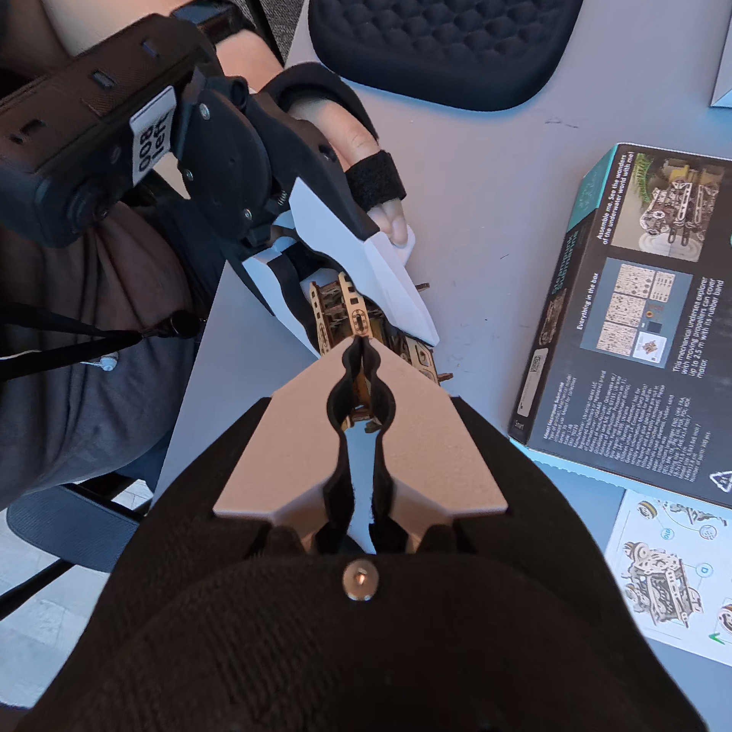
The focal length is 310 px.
### Is the point at (676,79) nearer to the point the photo was taken from than the point at (622,342)? True or false?
False.

### how far is it the point at (387,119) to the point at (100,500)
About 55.2 cm.

### Tell me how far into the scene the point at (38,315) sits, measured from the camera.
About 22.3 cm.

